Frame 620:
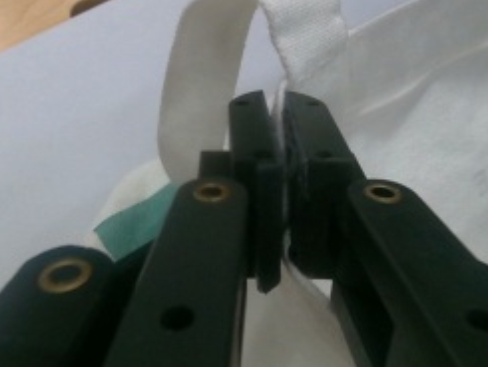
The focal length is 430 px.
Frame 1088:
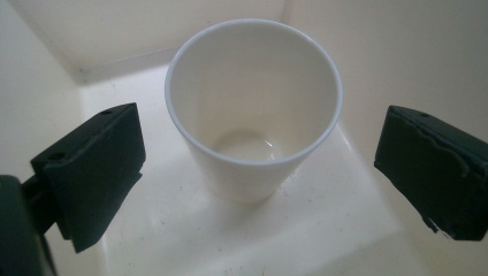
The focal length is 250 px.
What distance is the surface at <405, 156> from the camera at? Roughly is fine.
It's about 76 mm away.
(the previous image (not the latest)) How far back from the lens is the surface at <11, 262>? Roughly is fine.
Roughly 206 mm from the viewpoint.
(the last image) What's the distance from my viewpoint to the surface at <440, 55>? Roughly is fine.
Roughly 121 mm.
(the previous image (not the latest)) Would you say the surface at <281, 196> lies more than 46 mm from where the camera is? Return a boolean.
true
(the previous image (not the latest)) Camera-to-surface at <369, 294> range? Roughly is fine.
Roughly 79 mm from the viewpoint.
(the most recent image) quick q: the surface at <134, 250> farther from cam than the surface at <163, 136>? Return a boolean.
false
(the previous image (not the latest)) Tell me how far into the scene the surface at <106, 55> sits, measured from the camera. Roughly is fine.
Roughly 298 mm from the viewpoint.
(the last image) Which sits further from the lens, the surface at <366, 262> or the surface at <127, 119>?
The surface at <366, 262> is deeper.
